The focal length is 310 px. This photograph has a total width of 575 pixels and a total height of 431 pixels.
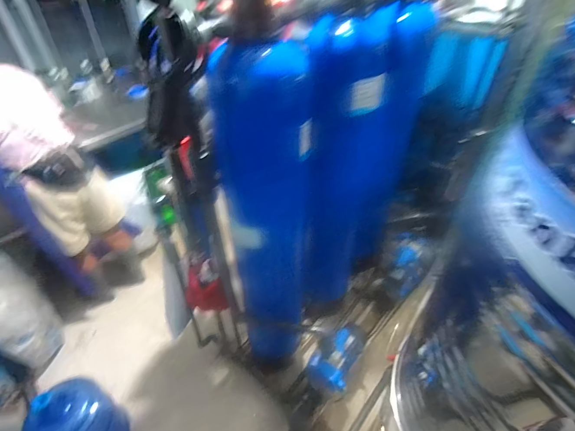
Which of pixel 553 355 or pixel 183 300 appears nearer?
pixel 553 355

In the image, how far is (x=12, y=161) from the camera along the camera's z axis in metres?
1.159

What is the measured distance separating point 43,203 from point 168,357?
2.878 feet

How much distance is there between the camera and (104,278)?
1687mm

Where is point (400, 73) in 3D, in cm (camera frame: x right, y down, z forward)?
(43.6, -55.1, 121.0)

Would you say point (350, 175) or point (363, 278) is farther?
point (363, 278)

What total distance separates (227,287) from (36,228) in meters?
0.919

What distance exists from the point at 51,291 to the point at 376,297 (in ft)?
5.624

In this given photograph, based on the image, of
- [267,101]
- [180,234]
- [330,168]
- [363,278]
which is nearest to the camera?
[267,101]

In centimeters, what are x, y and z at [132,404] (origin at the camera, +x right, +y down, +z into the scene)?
(-69.6, 85.2, 140.4)

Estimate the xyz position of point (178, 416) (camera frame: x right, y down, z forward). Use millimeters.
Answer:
(-498, 920, 1426)

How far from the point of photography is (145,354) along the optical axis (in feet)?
5.760

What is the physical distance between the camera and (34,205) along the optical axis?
125.6 cm

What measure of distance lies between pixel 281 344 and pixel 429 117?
4.923ft

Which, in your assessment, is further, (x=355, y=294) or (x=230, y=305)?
(x=355, y=294)

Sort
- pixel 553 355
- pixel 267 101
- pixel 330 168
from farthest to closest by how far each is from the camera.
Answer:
pixel 330 168 → pixel 267 101 → pixel 553 355

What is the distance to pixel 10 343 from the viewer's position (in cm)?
134.8

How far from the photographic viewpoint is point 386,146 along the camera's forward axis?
146.8 cm

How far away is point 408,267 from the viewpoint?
1.622m

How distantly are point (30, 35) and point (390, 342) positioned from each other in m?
2.533

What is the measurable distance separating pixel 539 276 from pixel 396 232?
46.89 inches

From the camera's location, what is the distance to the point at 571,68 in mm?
453

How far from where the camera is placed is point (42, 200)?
4.082ft
